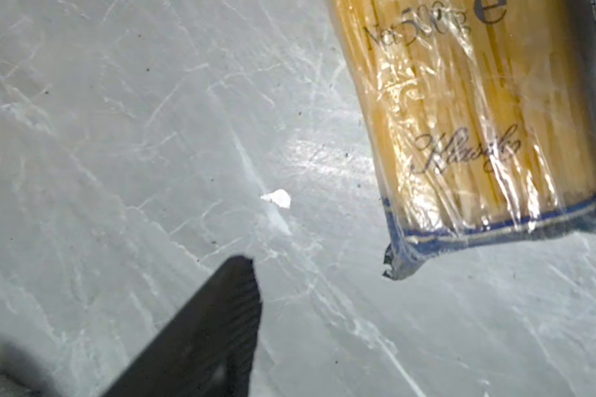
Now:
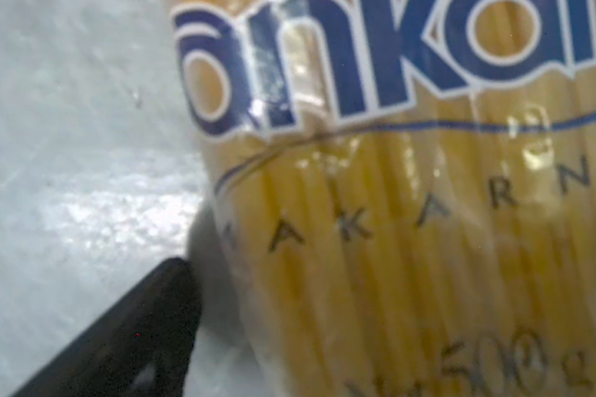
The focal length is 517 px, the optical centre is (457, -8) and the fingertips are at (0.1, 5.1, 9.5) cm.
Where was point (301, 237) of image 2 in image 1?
out of view
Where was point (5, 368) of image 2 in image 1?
[243, 72]
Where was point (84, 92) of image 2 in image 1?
out of view
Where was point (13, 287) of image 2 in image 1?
[245, 32]
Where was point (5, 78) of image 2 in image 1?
out of view
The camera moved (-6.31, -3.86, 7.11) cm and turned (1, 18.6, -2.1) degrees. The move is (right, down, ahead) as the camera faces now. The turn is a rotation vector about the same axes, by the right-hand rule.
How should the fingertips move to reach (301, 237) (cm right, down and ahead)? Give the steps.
In image 1: out of view, so can't triangulate
Depth: about 6.8 cm
Right of the camera: about -2.1 cm
Down from the camera: about 3.0 cm
Offset = (right, down, depth) - fingertips = (-2.1, 3.0, 6.8) - (0.1, 5.1, 9.5) = (-2.2, -2.1, -2.7) cm
Would the fingertips close on that exact spot? no
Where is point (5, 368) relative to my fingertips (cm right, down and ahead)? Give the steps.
In image 1: (243, 72)
Lens distortion: small
With the camera's turn undone = (243, 72) rotated by (-1, -18.6, 2.1) degrees = (1, 87)
Disparity in y = 87 - 368 = -281 px
Pixels from centre = 87 - (-8) = 95 px
Depth = (focal length * move down - pixels from centre * move ahead) / disparity = (517 * (-3.86) - 95 * 7.11) / (-281) = (-1995.62 - 675.45) / (-281) = -2671.07 / (-281) = 9.5 cm
Right of the camera: about -8.4 cm
Down from the camera: about 6.5 cm
Offset = (right, down, depth) - fingertips = (-8.4, 6.5, 9.5) - (0.1, 5.1, 9.5) = (-8.5, 1.4, 0.0) cm
Would the fingertips close on that exact spot? no
